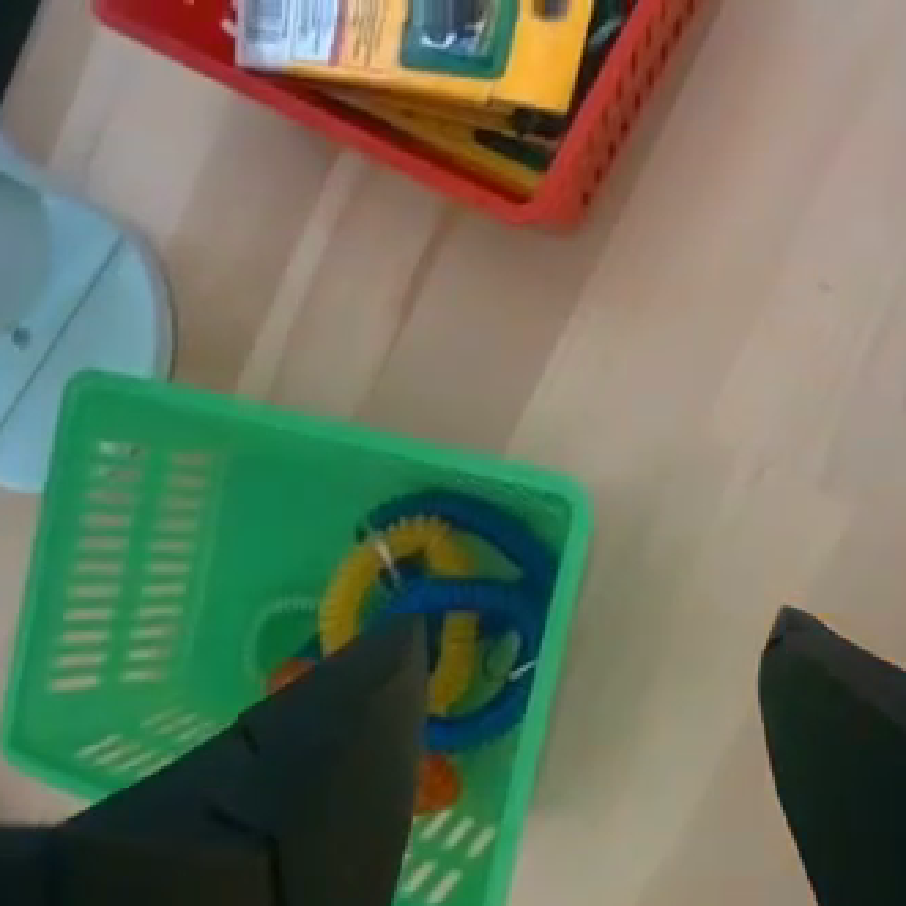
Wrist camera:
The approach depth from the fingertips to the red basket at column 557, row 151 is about 132 mm.
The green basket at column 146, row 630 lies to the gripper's left.
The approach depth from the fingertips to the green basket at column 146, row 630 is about 151 mm.
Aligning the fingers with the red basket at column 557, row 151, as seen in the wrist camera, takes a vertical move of 62 mm up.
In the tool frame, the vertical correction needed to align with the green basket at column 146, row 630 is 78 mm down.
